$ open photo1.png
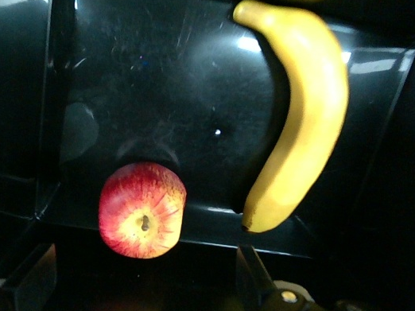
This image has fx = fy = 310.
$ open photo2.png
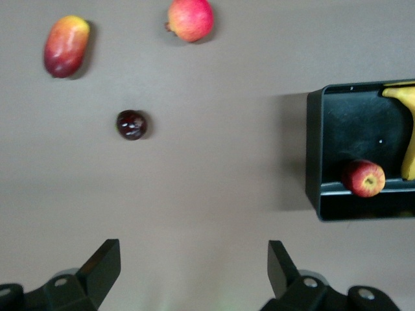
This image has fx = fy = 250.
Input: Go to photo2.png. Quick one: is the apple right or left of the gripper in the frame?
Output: right
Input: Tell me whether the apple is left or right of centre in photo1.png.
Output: left
